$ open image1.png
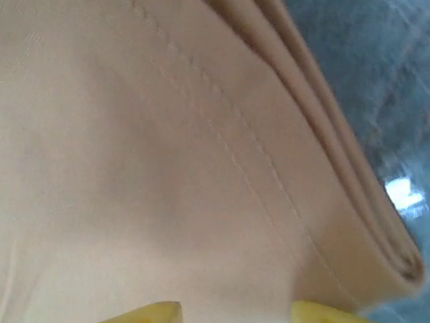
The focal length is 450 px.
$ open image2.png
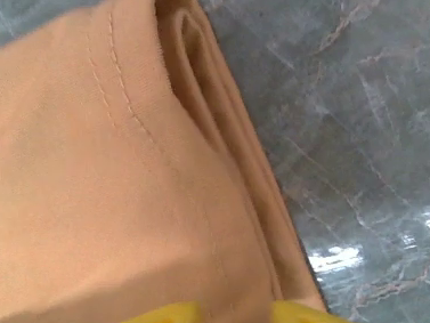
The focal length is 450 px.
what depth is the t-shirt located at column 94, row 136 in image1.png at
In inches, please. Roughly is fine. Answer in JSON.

{"estimate_in": 4}

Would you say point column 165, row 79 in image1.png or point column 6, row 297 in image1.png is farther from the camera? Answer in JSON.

{"estimate": "point column 6, row 297 in image1.png"}

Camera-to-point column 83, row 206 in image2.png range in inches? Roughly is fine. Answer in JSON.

{"estimate_in": 5}

